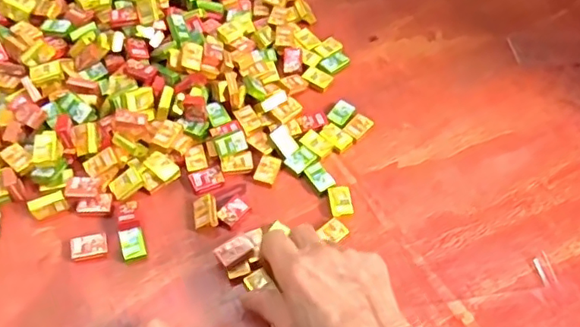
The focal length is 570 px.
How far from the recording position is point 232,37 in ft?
1.729

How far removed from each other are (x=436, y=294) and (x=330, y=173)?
12.6 cm

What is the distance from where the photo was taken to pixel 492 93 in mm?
532

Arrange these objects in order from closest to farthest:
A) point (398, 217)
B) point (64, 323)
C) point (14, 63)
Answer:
point (64, 323)
point (398, 217)
point (14, 63)

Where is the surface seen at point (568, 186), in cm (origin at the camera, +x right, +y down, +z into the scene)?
(23.1, 1.9, 47.2)

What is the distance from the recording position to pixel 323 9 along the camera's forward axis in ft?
1.918

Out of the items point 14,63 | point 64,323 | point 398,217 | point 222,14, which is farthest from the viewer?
point 222,14

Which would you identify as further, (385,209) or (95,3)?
(95,3)

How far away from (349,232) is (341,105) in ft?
0.403

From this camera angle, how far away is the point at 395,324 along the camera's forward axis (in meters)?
0.335

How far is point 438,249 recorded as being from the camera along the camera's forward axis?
0.435 m

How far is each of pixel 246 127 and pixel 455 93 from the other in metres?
0.200

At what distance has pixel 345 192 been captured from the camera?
452mm

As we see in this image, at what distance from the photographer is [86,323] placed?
0.393 meters

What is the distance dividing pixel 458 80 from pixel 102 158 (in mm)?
330

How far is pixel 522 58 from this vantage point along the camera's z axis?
21.49 inches

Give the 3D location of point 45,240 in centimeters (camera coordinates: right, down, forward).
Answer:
(-18.3, 5.8, 42.6)

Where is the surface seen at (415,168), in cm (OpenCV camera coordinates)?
(10.5, 0.4, 47.6)

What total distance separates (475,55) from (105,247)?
38.5cm

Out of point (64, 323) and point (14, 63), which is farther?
point (14, 63)

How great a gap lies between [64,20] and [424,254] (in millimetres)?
383

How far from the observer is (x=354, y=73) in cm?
53.2

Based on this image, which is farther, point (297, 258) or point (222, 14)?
point (222, 14)
